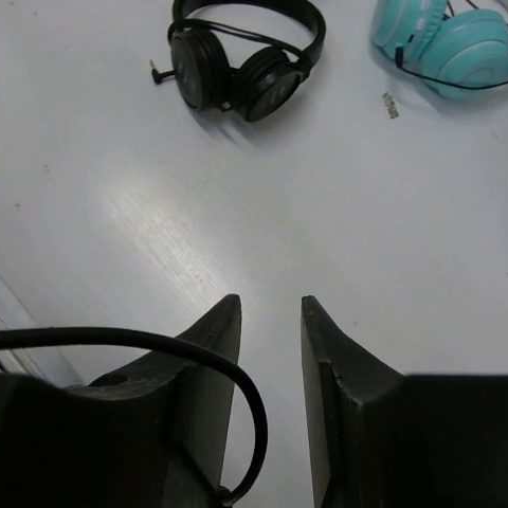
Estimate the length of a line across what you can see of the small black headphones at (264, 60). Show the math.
Actual size ≈ 13.4 cm
Endpoints: (171, 60), (316, 60)
Apparent size = 316 - 171 = 145 px
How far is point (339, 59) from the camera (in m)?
0.437
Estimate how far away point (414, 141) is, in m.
0.419
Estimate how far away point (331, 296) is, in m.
0.364
